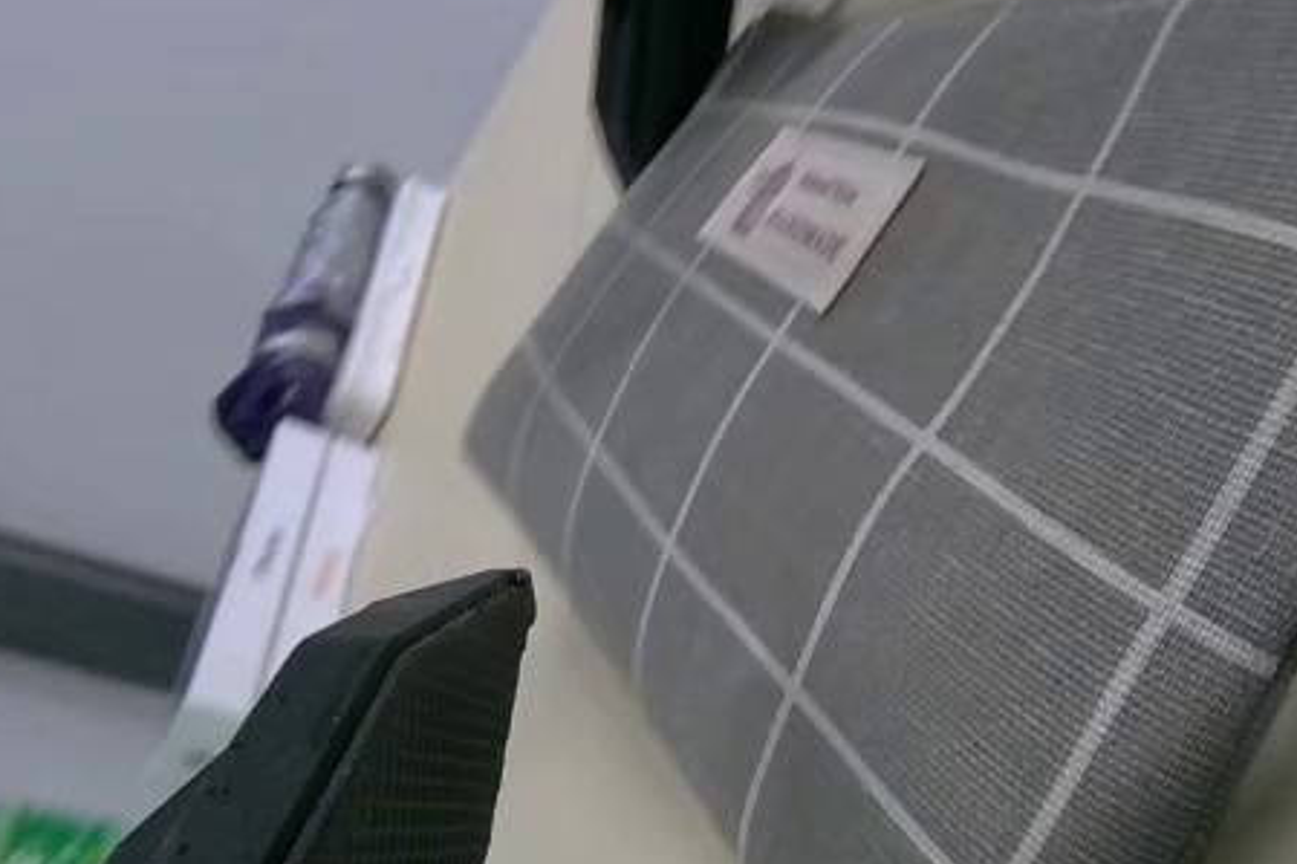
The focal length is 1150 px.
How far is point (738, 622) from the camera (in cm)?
14.7
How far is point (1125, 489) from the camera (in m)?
0.106
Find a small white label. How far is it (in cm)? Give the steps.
Pixel: (810, 221)
Opposite edges: (760, 276), (852, 143)
Span in pixels = √((852 - 760)² + (276 - 143)²) = 162 px
Actual span ≈ 2.4 cm
Depth = focal length · actual span / span in pixels = 1150 · 2.4 / 162 = 17.0 cm
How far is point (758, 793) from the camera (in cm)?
13.7
